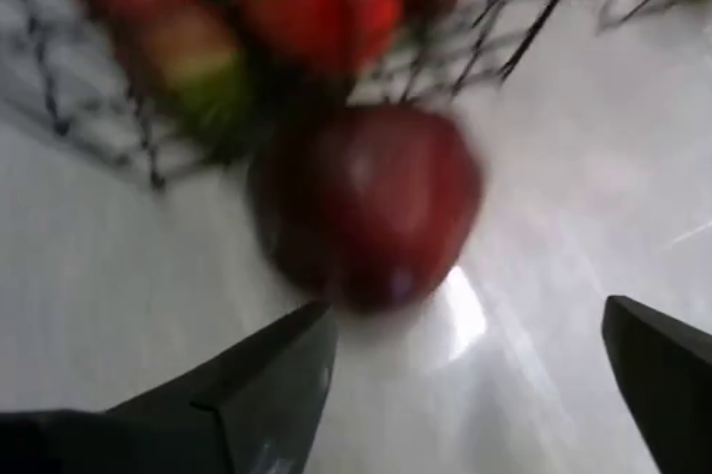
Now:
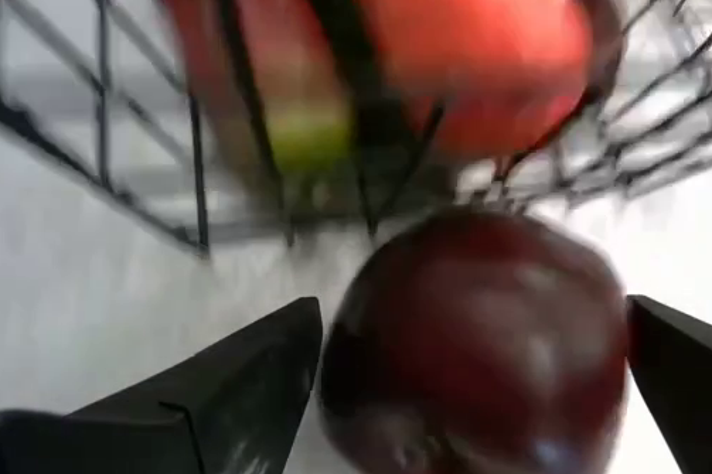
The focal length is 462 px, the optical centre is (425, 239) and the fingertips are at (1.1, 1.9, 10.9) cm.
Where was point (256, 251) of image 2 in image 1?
[203, 184]
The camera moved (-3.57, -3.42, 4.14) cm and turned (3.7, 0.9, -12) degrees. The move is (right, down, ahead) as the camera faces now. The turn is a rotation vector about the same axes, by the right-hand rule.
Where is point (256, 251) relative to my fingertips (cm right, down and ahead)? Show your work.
In image 1: (203, 184)
Lens distortion: small
Without the rotation = (203, 184) rotated by (-3.7, -0.9, 12) degrees = (209, 168)
Parallax in y = 168 - 251 = -83 px
Pixels from centre = 168 - 239 = -71 px
Depth = (focal length * move down - pixels from centre * move ahead) / parallax = (462 * (-3.42) - (-71) * 4.14) / (-83) = (-1580.04 - (-293.94)) / (-83) = -1286.1 / (-83) = 15.5 cm
Right of the camera = (x - centre x) * depth / focal length = (256 - 425) * 15.5 / 462 = -5.7 cm
Down from the camera = (y - centre y) * depth / focal length = (251 - 239) * 15.5 / 462 = 0.4 cm
Offset = (right, down, depth) - fingertips = (-5.7, 0.4, 15.5) - (1.1, 1.9, 10.9) = (-6.8, -1.5, 4.6) cm
Between the fingers? no
